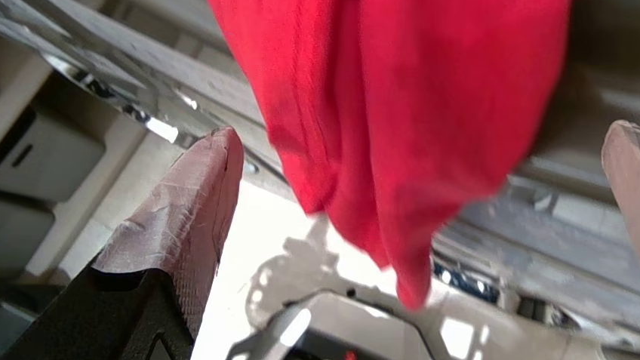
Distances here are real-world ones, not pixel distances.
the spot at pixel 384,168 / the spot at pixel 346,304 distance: 131.2 cm
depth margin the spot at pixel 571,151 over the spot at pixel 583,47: 3.1 cm
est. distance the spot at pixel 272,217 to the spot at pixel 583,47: 143.6 cm
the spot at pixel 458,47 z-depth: 12.0 cm
